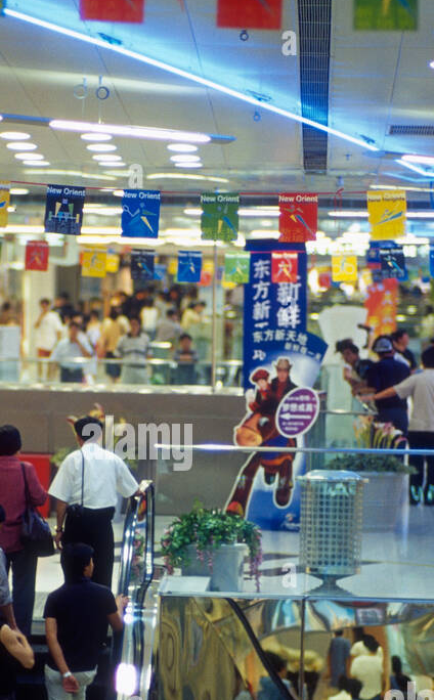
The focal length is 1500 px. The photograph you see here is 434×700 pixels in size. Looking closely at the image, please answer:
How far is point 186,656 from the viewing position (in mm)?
12074

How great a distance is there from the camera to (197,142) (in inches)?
656

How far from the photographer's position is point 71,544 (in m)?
9.41

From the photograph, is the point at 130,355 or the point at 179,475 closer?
the point at 179,475

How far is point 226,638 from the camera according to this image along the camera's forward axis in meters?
12.1

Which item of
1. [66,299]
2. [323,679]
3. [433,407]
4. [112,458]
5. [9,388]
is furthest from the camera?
[66,299]

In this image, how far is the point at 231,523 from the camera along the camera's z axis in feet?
39.6

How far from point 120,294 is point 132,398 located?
554cm

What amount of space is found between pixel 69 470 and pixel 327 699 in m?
3.83

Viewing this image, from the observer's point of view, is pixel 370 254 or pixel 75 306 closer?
pixel 370 254

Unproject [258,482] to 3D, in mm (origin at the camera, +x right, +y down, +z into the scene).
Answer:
(353, 1124, 12729)

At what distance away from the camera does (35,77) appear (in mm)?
13516

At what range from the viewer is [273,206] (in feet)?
67.6

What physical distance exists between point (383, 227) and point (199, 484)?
4950mm

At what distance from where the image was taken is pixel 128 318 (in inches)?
876

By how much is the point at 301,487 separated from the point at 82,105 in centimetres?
470

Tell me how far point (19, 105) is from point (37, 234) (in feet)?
25.4

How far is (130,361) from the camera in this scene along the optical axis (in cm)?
1960

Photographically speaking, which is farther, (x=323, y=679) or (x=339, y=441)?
(x=339, y=441)

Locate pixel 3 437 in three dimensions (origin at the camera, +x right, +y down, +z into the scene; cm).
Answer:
(-134, 55, 938)

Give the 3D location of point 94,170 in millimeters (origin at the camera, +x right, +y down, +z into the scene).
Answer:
(-1500, -2187, 18578)

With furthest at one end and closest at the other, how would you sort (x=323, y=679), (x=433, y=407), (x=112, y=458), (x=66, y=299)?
1. (x=66, y=299)
2. (x=433, y=407)
3. (x=323, y=679)
4. (x=112, y=458)

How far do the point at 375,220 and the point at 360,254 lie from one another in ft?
28.0
